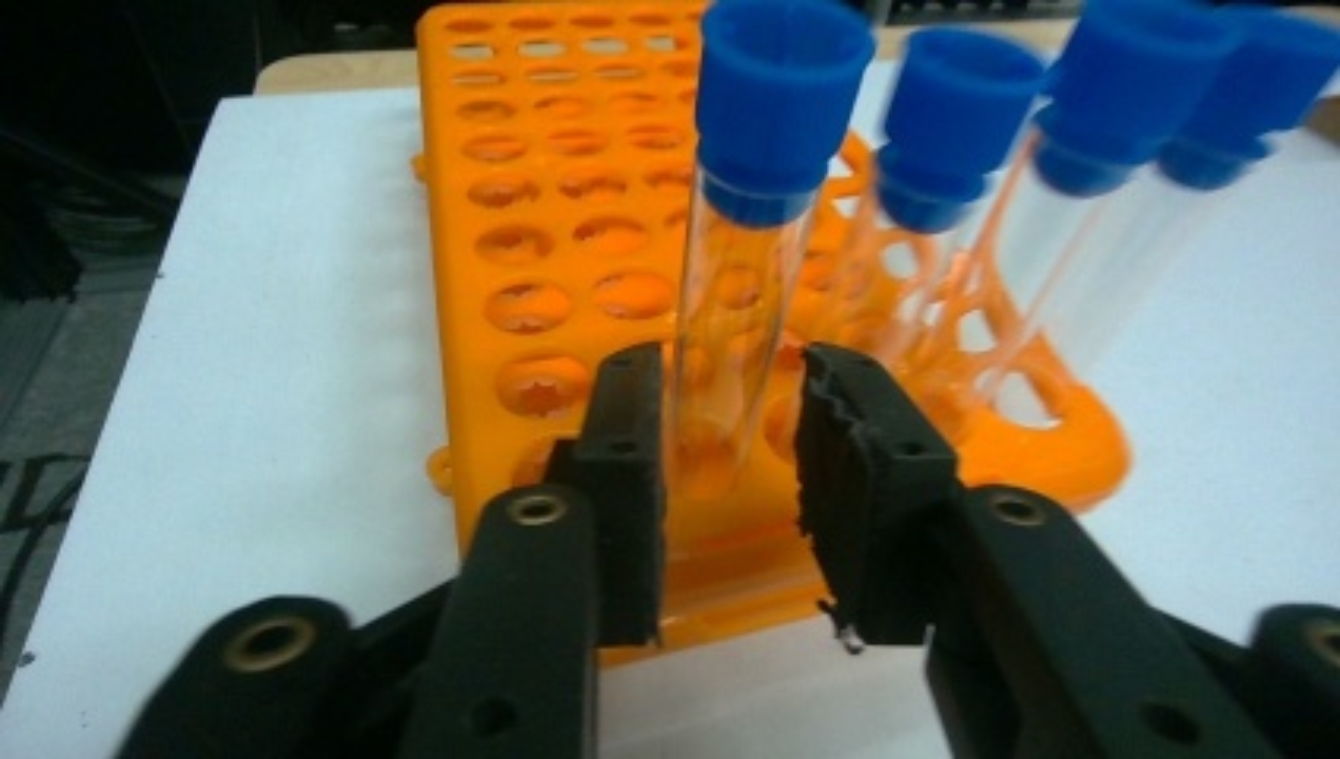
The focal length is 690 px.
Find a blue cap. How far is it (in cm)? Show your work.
Location: (788, 49)
Edges: (696, 107), (848, 118)
Apparent size = sqrt((848 - 696)^2 + (118 - 107)^2) = 152 px
True size ≈ 1.5 cm
Depth = focal length * true size / apparent size = 690 * 1.5 / 152 = 6.8 cm
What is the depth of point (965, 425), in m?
0.12
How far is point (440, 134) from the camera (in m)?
0.19
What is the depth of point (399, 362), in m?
0.20
